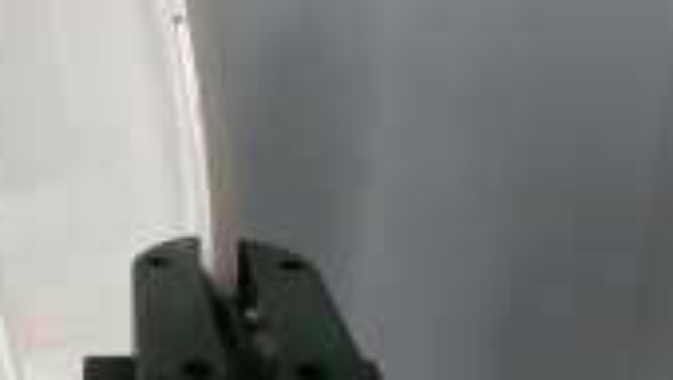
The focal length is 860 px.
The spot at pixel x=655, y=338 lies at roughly 16.6 cm from the camera.
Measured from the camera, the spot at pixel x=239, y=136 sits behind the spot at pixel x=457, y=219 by 4.9 cm.
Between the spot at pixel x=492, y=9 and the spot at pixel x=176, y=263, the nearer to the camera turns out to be the spot at pixel x=176, y=263.
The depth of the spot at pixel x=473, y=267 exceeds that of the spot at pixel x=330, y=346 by 10.5 cm.
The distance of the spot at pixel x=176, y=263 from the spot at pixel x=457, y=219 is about 9.1 cm.
